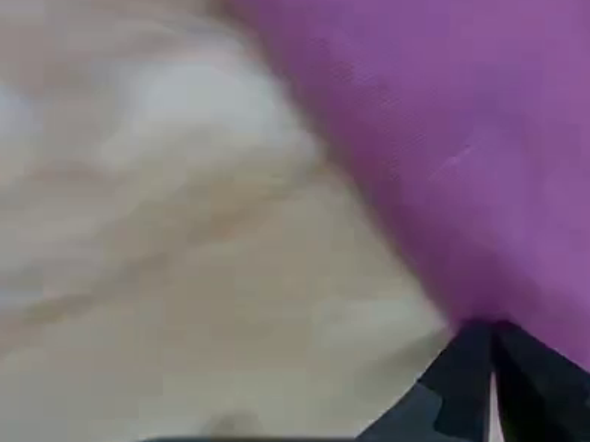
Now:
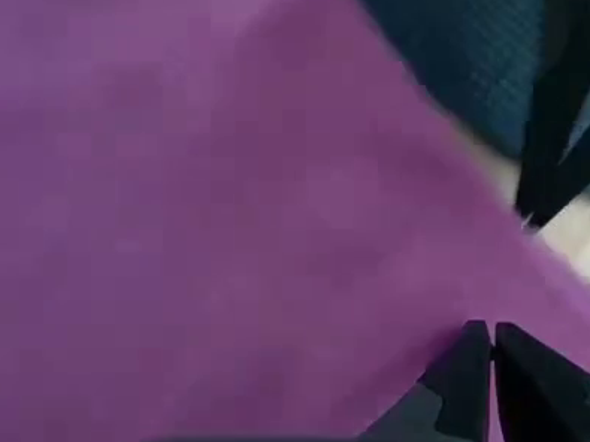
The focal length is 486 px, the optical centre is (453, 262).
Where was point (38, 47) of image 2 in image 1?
out of view
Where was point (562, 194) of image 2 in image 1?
moved
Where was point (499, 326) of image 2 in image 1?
on the gripper
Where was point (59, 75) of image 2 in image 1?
out of view
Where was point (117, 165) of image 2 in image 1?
out of view
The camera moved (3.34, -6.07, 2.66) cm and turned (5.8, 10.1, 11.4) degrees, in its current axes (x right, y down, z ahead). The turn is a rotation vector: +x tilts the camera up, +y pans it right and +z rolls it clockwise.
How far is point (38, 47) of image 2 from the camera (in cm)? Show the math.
Same point in image 1: out of view, so can't triangulate
Depth by eye ≈ 8.1 cm
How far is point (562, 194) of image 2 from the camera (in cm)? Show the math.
Same point in image 1: it moved, so can't triangulate
Depth by eye ≈ 12.1 cm
